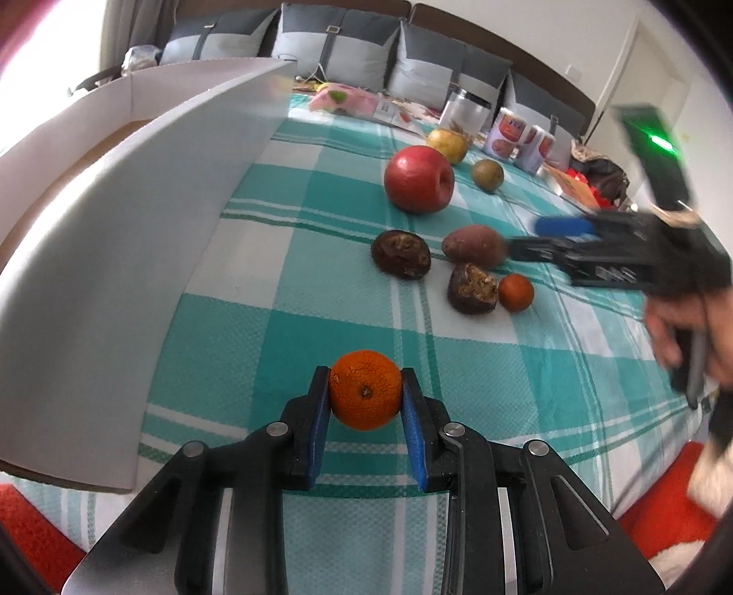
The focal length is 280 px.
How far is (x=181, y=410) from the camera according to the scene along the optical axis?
111mm

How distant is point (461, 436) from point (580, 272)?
0.463ft

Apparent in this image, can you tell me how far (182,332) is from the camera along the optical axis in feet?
0.445

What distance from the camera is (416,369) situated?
0.161 m

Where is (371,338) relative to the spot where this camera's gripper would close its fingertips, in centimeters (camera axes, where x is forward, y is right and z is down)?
(3.6, 0.5, -1.4)

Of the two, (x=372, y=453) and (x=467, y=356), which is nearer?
(x=372, y=453)

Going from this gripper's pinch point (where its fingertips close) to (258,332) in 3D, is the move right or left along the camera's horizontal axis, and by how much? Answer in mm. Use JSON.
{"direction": "left", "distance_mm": 58}

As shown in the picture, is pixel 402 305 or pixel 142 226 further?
pixel 402 305

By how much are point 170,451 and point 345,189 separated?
25.4cm

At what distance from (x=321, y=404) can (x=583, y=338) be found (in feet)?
0.891

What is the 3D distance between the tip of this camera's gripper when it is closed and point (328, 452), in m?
0.041

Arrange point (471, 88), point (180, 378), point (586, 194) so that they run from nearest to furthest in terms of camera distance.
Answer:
point (180, 378)
point (586, 194)
point (471, 88)

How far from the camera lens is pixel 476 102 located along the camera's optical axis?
16.15 inches

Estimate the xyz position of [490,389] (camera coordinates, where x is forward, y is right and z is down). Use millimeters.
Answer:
(163, 82, 56)

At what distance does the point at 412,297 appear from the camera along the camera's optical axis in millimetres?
195

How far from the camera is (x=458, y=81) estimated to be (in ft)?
3.118

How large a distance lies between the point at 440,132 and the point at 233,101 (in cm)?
31.5

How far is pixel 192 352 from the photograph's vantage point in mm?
131

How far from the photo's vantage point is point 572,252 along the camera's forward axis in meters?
0.146

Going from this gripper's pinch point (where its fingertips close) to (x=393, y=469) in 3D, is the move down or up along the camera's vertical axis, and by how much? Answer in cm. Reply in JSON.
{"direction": "down", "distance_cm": 4.7}

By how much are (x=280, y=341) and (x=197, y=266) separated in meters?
0.080

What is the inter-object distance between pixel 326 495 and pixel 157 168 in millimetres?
165

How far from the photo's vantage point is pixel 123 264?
0.266 ft

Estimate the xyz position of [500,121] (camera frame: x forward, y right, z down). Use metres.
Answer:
(0.450, 0.285, -0.378)

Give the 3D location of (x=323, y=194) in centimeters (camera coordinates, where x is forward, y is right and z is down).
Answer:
(24.5, -3.6, -10.0)

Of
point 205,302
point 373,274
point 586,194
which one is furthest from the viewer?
point 586,194

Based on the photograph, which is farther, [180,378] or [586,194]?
[586,194]
